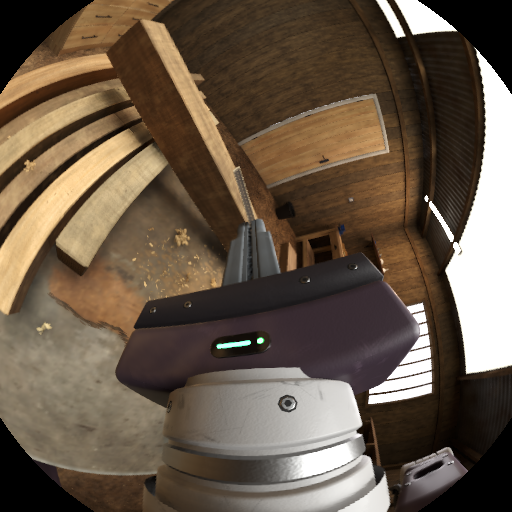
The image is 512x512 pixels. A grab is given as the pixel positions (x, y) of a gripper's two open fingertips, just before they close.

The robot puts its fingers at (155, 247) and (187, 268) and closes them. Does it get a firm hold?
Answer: No

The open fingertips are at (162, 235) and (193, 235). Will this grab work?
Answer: Yes

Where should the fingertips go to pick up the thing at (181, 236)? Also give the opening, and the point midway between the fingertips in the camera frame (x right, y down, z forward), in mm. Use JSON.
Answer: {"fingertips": [[173, 224], [185, 251]], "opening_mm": 56, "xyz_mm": [-142, -34, 318]}

